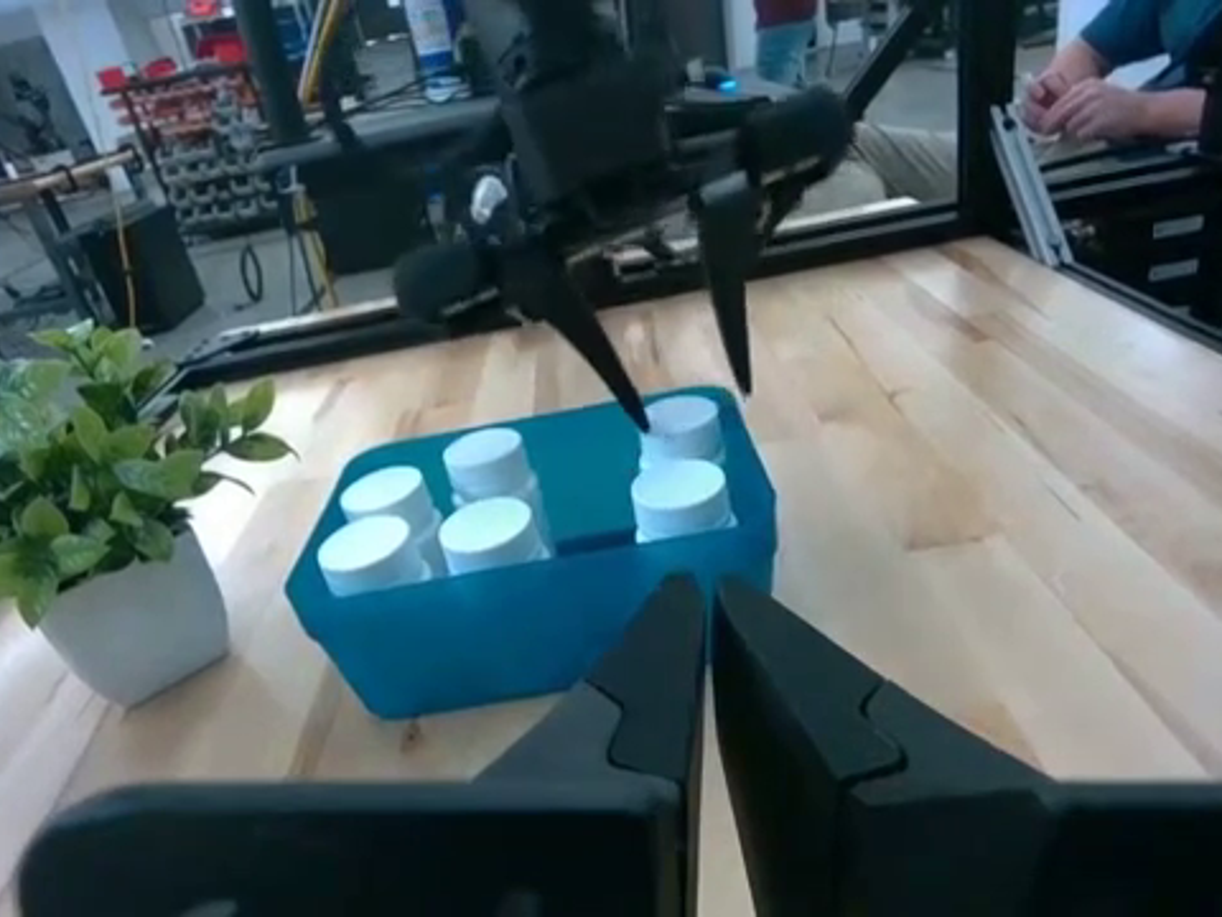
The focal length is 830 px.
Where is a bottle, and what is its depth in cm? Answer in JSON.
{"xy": [678, 492], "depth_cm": 30.6}
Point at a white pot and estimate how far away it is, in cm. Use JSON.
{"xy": [133, 625], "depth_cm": 35.2}
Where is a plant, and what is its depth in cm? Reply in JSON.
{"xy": [67, 459], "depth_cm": 30.7}
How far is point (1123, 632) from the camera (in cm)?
30.6
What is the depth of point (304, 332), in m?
0.819
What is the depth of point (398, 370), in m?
0.722
